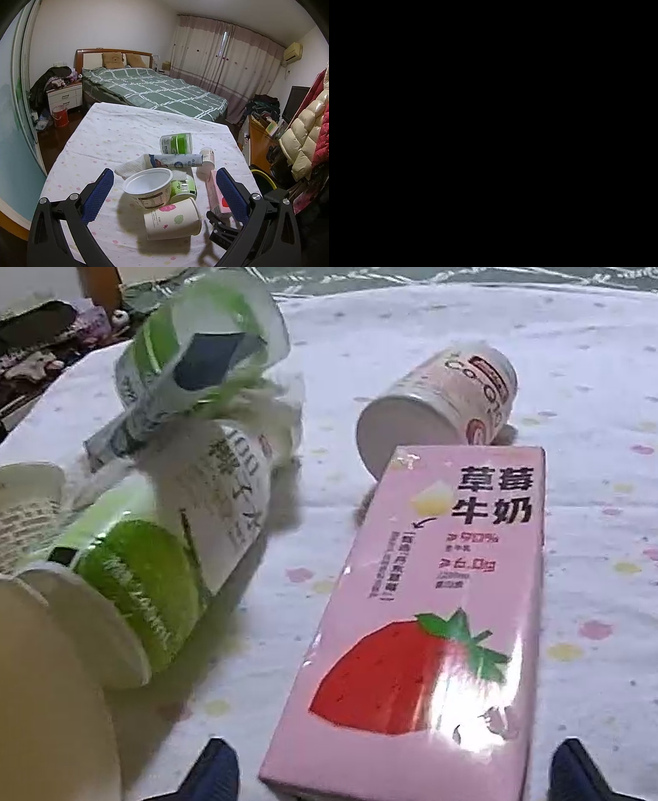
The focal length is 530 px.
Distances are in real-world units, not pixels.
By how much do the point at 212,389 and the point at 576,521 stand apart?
0.449ft

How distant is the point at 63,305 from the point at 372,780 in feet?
7.306

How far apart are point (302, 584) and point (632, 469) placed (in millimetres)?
150

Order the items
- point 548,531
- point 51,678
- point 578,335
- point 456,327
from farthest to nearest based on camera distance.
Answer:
point 456,327 → point 578,335 → point 548,531 → point 51,678

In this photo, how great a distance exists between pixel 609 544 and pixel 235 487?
13.5 cm

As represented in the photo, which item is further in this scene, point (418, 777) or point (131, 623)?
point (131, 623)

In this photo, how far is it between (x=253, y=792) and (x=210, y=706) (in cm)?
3.4

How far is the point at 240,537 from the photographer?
186mm

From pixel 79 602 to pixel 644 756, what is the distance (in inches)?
6.04

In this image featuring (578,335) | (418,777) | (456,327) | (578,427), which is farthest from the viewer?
(456,327)

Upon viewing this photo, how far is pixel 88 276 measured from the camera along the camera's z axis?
193.1 centimetres

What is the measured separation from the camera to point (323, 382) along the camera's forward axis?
0.337 metres

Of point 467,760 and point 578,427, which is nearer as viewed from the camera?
point 467,760

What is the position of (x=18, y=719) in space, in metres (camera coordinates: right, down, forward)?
(-0.077, 0.041, 0.107)

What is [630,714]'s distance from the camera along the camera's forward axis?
0.388 feet

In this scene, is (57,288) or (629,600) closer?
(629,600)

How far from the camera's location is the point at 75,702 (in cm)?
12.4

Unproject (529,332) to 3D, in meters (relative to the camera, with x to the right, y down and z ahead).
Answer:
(0.141, -0.153, 0.347)

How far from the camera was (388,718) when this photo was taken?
91 mm

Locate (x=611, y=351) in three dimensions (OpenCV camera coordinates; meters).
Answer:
(0.187, -0.133, 0.310)

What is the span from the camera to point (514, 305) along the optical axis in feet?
1.226

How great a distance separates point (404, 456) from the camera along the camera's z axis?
165mm

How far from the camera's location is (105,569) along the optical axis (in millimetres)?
130
